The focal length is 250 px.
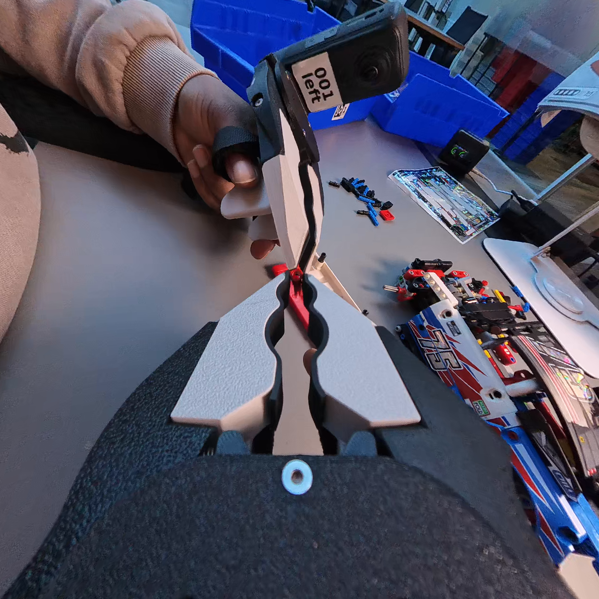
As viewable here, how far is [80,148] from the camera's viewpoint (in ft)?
0.75

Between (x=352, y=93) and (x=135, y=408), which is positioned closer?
(x=135, y=408)

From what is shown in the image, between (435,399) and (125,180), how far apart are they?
29.0 centimetres

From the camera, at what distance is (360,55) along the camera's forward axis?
0.569 ft

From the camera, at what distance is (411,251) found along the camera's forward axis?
0.32 meters

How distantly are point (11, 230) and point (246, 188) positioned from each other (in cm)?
13.9

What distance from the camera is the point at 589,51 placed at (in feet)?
9.56

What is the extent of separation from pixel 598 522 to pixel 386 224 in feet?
0.99

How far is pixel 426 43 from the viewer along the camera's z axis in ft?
8.19

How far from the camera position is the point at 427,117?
0.53 meters

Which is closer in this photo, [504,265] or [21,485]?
[21,485]

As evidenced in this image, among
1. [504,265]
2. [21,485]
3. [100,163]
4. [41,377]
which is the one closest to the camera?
[21,485]

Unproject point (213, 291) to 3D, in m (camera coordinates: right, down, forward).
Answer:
(-0.068, -0.007, 0.199)

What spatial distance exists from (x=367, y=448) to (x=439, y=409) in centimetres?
2.3

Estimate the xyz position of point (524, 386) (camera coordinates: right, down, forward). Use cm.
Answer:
(14.8, 5.7, 16.7)

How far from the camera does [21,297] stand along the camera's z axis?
152 millimetres

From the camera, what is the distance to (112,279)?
0.18 metres

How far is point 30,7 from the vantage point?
0.19 m

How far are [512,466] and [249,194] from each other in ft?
0.77

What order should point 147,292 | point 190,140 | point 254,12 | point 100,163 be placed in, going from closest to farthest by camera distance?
point 147,292 < point 190,140 < point 100,163 < point 254,12

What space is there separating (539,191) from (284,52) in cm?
456.0

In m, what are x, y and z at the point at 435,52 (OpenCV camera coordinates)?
(1.545, -2.813, 2.897)
